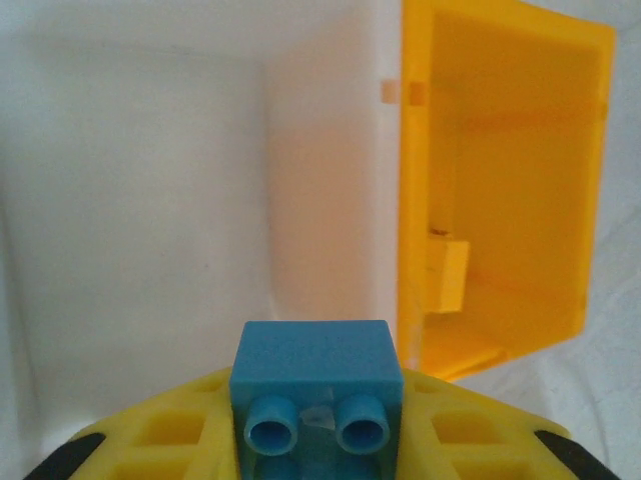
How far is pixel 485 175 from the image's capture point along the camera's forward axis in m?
0.213

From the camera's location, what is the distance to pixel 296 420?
7.1 cm

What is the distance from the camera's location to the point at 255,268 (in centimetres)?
18.6

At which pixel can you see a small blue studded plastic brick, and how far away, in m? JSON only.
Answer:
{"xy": [314, 385], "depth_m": 0.070}

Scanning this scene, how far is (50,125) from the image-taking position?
13.8 cm

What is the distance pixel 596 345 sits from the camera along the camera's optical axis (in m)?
0.374

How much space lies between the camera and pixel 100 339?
0.516 ft

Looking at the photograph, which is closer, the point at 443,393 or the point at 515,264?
the point at 443,393

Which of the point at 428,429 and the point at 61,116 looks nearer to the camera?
the point at 428,429

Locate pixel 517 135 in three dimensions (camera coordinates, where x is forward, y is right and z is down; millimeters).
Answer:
(192, 100, -52)

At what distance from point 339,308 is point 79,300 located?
0.100 metres

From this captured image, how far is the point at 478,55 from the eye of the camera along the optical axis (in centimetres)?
17.3

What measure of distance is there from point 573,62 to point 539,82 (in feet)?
0.049

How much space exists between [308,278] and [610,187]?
31.9 centimetres

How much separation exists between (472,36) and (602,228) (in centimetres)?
28.0

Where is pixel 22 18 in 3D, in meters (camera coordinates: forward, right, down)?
(0.129, -0.097, -0.074)

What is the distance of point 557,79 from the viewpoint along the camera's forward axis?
0.171 metres

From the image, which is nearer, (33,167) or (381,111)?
(381,111)
